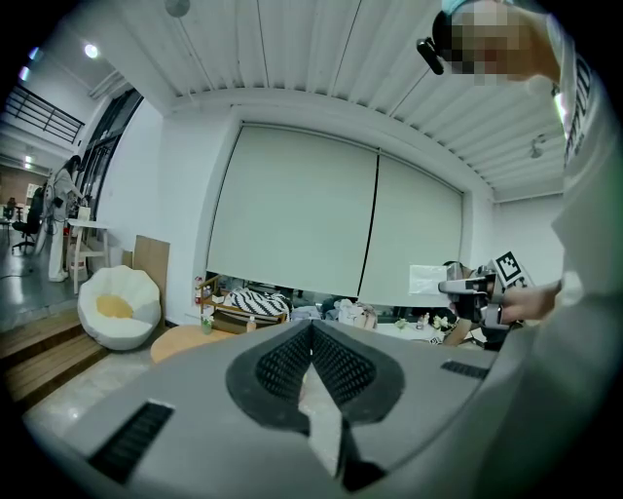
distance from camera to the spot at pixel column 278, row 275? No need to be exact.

Depth: 155 cm.

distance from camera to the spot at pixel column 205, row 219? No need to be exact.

Depth: 134 cm.

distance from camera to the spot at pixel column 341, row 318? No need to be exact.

Depth: 149 cm.

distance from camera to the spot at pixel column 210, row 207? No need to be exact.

Depth: 137 cm.

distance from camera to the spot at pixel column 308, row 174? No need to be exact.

Depth: 156 cm.

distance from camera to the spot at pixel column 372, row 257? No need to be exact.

Depth: 166 cm.

